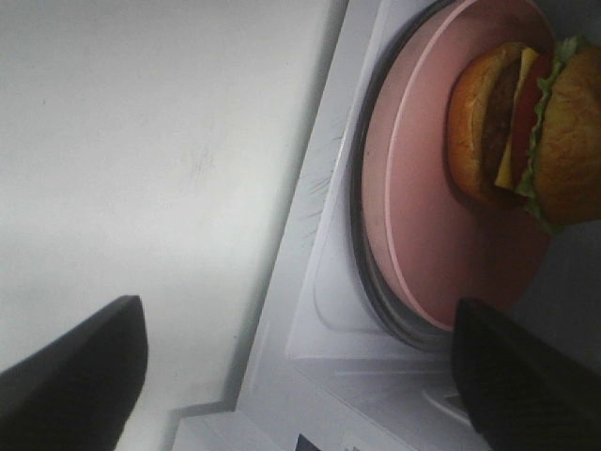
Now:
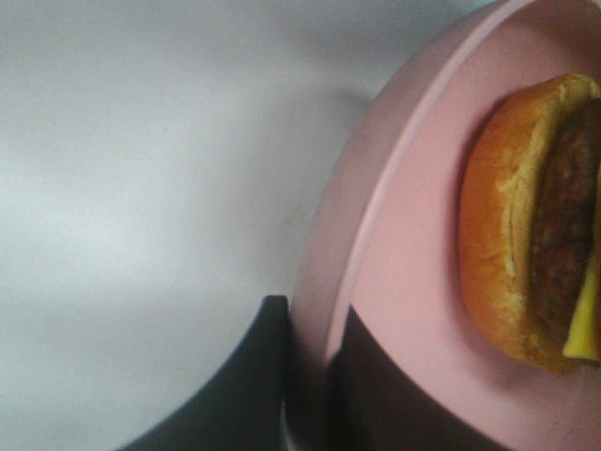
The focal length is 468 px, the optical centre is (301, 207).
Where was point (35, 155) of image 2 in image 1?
out of view
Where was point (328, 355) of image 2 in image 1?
moved
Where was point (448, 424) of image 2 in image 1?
on the gripper
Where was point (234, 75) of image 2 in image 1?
[106, 53]
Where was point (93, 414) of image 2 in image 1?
hidden
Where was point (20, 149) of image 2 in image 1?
out of view
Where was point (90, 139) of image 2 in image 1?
out of view
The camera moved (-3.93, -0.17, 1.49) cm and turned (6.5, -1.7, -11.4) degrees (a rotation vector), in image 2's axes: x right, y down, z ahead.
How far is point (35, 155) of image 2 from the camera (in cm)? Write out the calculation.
Match in image 1: out of view, so can't triangulate
Depth by eye ≈ 17.2 cm
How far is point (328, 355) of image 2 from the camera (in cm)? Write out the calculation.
Match in image 1: it moved, so can't triangulate
Depth by eye ≈ 8.8 cm
